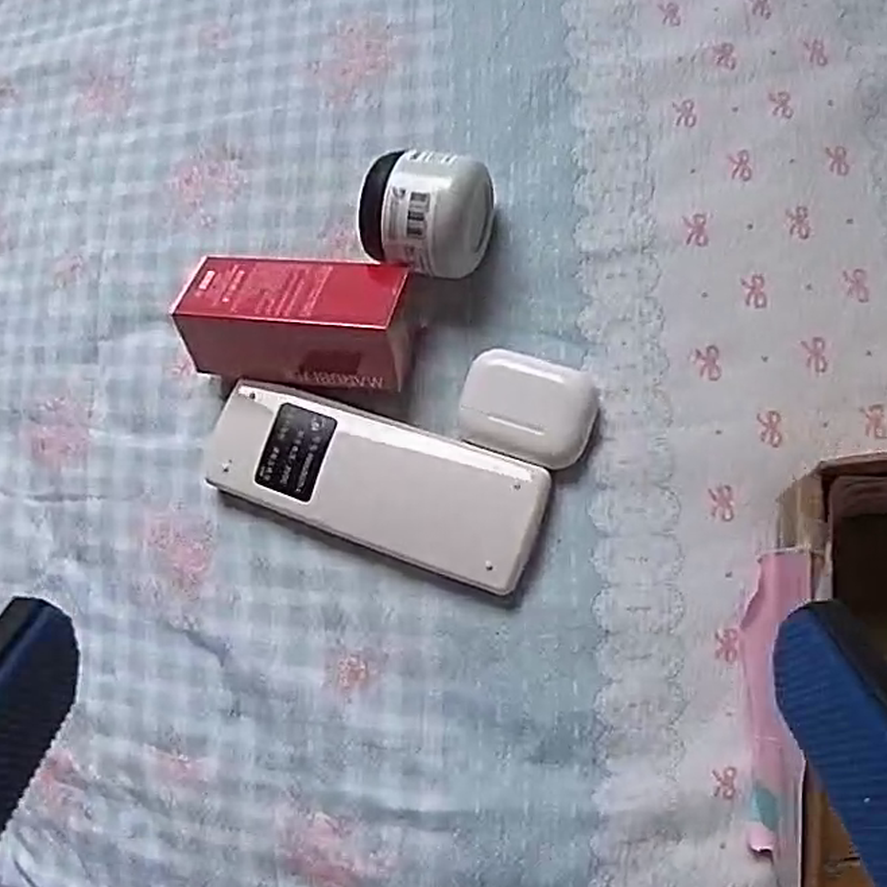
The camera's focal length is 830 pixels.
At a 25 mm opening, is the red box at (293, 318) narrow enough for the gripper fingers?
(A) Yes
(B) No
(B) No
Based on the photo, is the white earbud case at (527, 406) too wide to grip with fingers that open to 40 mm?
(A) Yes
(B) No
(A) Yes
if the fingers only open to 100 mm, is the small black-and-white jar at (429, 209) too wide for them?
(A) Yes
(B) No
(B) No
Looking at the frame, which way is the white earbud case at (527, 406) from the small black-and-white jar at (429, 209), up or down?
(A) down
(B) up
(A) down
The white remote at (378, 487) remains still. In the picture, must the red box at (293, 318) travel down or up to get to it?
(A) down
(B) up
(A) down
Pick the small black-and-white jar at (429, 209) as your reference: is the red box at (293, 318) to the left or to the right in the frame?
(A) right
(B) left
(B) left
